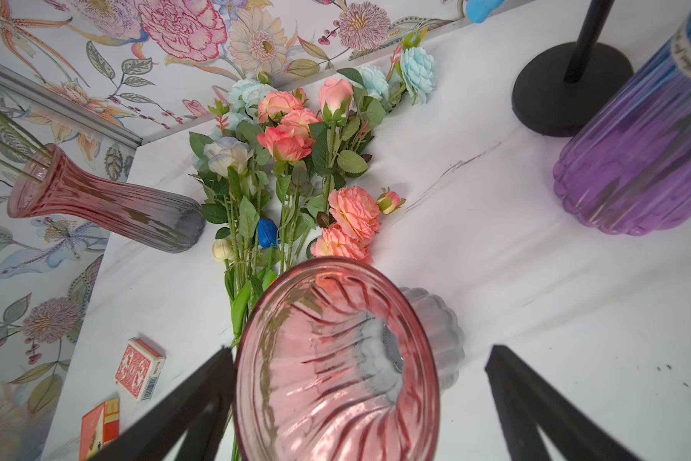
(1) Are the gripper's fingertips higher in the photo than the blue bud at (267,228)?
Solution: nope
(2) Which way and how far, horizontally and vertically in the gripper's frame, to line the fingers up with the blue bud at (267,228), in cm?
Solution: left by 15 / down by 10
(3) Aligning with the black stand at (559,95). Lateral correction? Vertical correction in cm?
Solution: right by 23 / up by 8
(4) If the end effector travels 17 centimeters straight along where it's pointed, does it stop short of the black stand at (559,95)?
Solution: yep
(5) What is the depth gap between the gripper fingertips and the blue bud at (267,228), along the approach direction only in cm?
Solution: 29
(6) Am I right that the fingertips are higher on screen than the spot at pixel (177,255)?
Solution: nope
